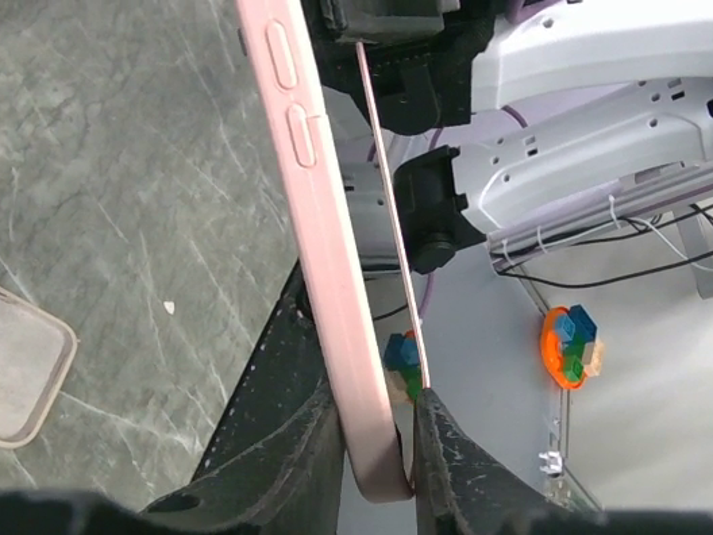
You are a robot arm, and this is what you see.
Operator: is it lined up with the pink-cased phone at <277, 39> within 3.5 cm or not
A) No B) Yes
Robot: A)
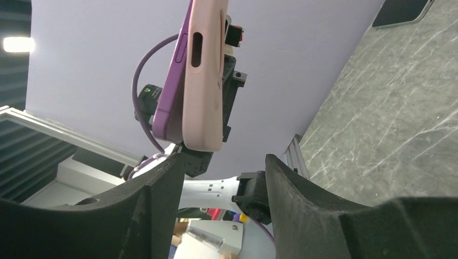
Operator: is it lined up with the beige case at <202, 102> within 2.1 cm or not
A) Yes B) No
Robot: B)
